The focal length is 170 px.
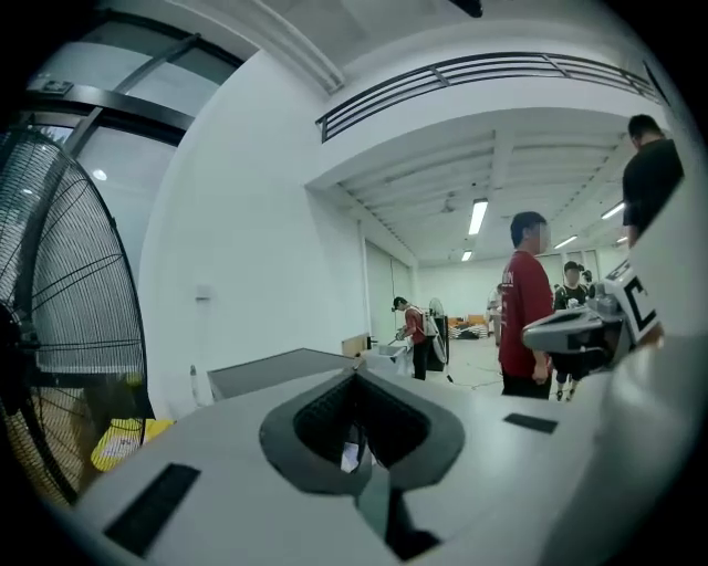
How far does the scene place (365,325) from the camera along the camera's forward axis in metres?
2.494

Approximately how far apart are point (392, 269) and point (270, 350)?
3550 mm

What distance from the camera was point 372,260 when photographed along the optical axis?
10.515 feet

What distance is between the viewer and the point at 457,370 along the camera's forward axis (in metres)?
2.925

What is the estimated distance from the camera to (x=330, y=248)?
1947 mm

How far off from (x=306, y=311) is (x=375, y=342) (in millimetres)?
1306

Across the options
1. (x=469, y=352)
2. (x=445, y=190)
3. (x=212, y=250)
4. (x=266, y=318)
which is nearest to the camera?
(x=212, y=250)

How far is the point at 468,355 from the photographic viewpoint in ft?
11.793

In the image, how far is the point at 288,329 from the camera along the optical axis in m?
1.341

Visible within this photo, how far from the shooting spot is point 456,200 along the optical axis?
2.320 m

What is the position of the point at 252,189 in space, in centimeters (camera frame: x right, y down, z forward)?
(-82.2, -78.1, 112.9)

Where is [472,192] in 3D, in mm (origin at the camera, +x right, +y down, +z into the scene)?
(1847, -1435, 2069)

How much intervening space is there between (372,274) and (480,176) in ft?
7.735

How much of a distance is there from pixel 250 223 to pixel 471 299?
635.8 centimetres

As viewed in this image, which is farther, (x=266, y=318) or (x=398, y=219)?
(x=398, y=219)

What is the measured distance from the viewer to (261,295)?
3.838 ft

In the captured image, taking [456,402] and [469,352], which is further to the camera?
[469,352]

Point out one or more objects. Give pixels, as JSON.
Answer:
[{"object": "clothes", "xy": [352, 456]}]
